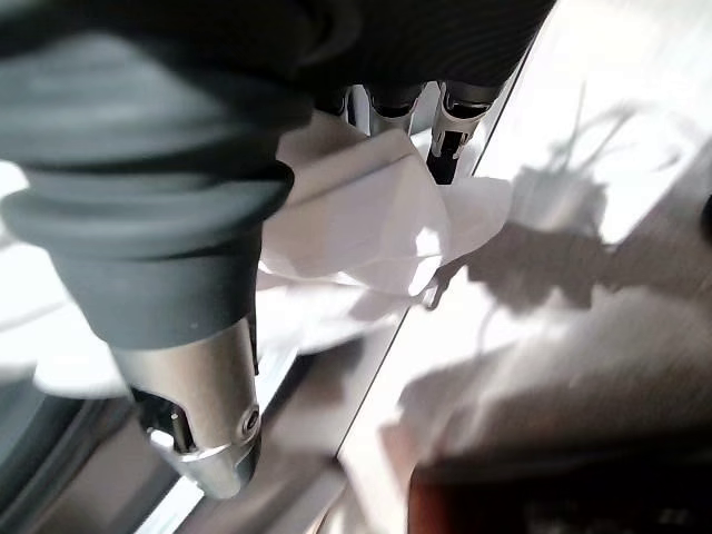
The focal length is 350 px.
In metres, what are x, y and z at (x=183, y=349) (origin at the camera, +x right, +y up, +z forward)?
(-0.029, -0.012, 0.064)

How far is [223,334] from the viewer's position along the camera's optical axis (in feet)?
0.219

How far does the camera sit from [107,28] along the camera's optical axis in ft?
0.125

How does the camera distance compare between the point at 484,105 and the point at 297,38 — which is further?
the point at 484,105

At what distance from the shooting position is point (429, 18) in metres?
0.064

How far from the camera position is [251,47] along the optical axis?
4.6 cm

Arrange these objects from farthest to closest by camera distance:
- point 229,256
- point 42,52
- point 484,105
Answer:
point 484,105, point 229,256, point 42,52

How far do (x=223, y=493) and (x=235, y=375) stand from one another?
0.037 m

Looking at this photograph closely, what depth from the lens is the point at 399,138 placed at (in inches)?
4.37

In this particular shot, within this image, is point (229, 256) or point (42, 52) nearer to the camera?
point (42, 52)

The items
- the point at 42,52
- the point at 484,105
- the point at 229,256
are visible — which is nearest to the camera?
the point at 42,52

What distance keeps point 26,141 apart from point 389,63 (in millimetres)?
63

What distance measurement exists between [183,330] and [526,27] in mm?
93

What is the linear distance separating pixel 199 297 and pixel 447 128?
0.115m

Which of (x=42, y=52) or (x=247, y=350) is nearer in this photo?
(x=42, y=52)

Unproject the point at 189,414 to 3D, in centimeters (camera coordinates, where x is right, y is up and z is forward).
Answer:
(-3.0, -2.6, 7.1)

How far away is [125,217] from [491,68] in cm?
8.6

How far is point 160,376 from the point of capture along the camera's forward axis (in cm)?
6.6

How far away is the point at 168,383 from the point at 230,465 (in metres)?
0.029

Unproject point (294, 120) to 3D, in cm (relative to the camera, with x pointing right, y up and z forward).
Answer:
(-0.7, 2.6, 5.6)

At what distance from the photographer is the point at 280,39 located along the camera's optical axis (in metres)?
0.047

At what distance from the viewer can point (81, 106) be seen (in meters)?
0.042

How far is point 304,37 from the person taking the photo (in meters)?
0.050
